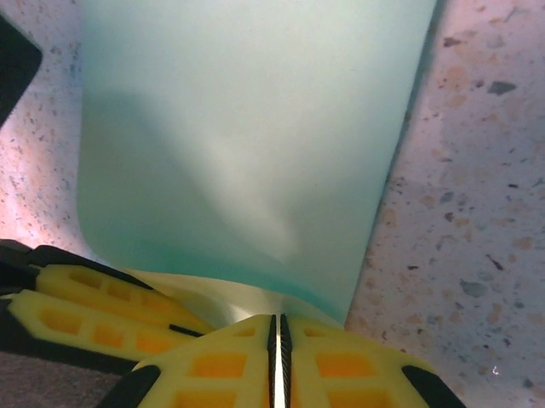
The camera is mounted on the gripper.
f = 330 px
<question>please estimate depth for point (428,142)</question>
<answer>Approximately 6.5 cm</answer>
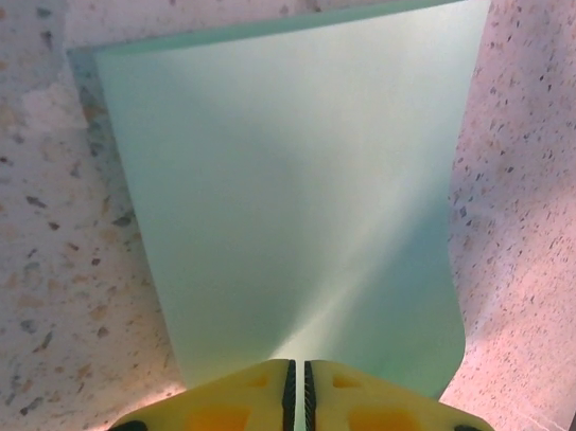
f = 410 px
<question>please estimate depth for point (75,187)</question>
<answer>Approximately 6.7 cm</answer>
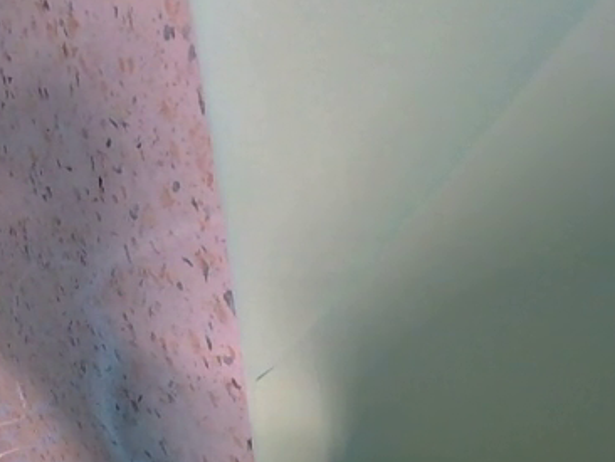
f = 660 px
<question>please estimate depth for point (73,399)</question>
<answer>Approximately 18.1 cm</answer>
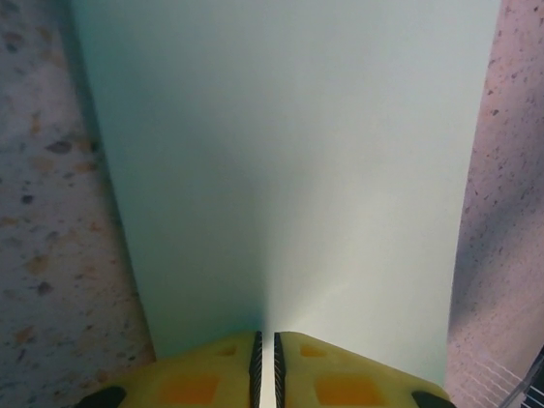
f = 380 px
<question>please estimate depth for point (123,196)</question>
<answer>Approximately 5.9 cm</answer>
